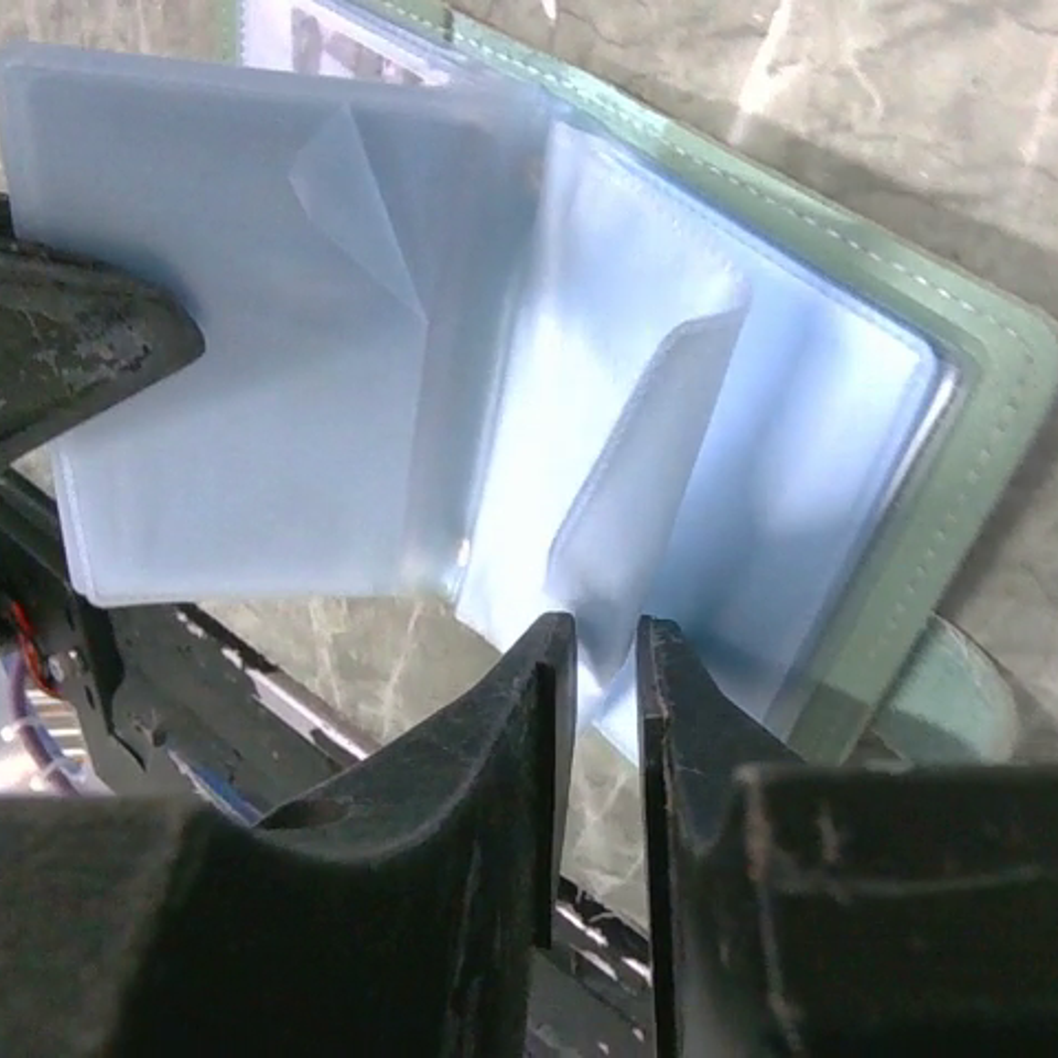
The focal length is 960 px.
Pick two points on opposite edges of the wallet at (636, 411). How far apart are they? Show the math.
True span ≈ 12.5 cm
Endpoints: (18, 232), (987, 513)
Apparent span = √((987 − 18)² + (513 − 232)²) = 1009 px
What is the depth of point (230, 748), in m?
0.302
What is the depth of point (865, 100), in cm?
10.9
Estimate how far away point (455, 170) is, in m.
0.135
